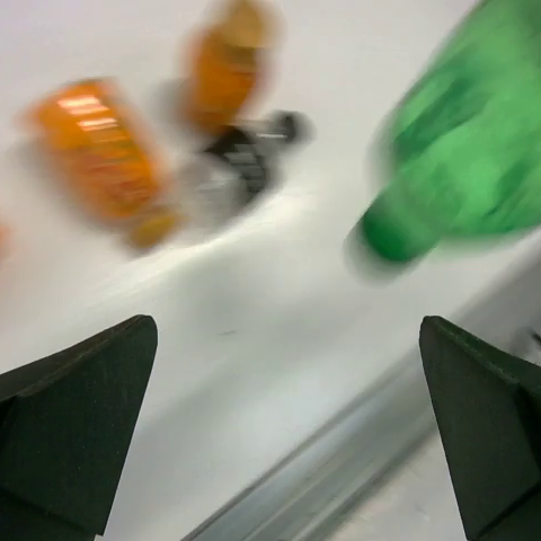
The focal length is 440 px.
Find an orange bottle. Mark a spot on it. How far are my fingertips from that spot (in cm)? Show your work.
Where the fingertips would meet: at (286, 325), depth ≈ 14.9 cm
Orange bottle: at (227, 62), depth ≈ 29.6 cm
Ahead = object depth − fingertip depth = 29.6 − 14.9 = 14.7 cm
Right of the fingertips ≈ -4.6 cm
Down from the fingertips ≈ -16.1 cm
Total distance = √(ahead² + right² + down²) = √(14.7² + (-4.6)² + (-16.1)²) = 22.3 cm
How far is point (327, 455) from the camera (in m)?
0.392
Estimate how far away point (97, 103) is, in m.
0.289
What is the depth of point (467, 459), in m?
0.107
